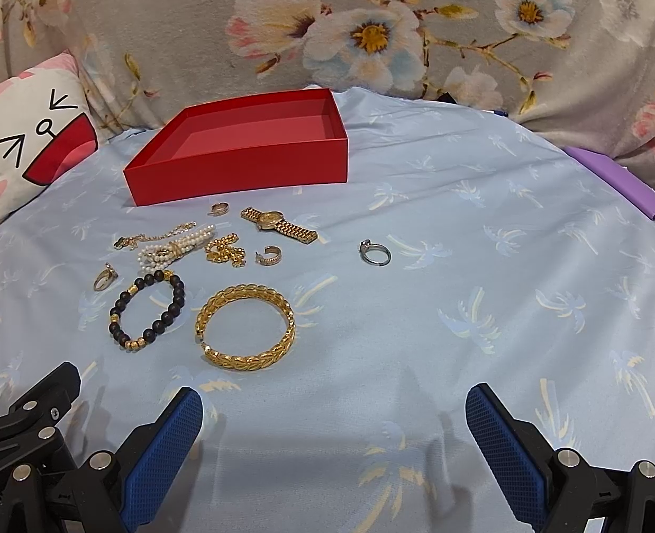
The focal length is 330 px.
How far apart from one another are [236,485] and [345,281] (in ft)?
0.455

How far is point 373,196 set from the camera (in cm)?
30.9

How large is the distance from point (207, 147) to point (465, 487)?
48.9 cm

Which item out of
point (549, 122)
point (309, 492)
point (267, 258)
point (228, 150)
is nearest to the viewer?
point (309, 492)

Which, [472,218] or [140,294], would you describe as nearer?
[140,294]

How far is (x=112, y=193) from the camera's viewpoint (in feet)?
1.211

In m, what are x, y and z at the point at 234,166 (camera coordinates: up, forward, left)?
(0.101, 0.309, 0.093)

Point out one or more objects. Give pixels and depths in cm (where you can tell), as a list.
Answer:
- empty red box [247,148]
- silver ring [374,254]
- gold bangle [245,328]
- gold watch [279,225]: 26.2 cm
- gold ring [105,277]
- pearl bracelet [176,248]

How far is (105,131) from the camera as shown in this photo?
0.610 m

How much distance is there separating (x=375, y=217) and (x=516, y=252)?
0.123m

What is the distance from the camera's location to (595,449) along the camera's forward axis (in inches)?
4.13

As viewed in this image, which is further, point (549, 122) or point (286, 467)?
point (549, 122)

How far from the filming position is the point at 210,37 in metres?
0.484

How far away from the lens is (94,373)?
0.154 metres

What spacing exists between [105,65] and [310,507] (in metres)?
0.821

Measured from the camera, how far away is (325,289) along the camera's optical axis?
20.6cm

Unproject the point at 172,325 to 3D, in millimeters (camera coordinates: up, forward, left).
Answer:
(-34, 185, 97)

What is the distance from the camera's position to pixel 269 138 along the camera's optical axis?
443 millimetres
